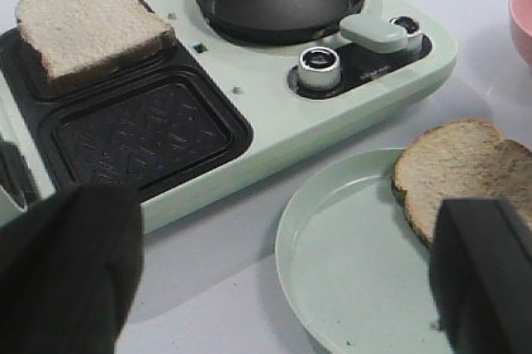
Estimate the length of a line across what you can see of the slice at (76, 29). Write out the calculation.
True size ≈ 9.7 cm
Endpoints: (36, 49), (138, 1)
Size in pixels = √((138 - 36)² + (49 - 1)²) = 113 px
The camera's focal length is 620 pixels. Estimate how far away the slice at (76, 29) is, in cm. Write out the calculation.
Distance = focal length × true size / size in pixels = 620 × 9.7 / 113 = 53.2 cm
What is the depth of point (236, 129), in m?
0.457
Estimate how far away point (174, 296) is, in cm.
41.9
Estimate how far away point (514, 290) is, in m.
0.086
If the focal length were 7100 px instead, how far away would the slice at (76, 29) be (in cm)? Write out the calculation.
Distance = focal length × true size / size in pixels = 7100 × 9.7 / 113 = 609.5 cm
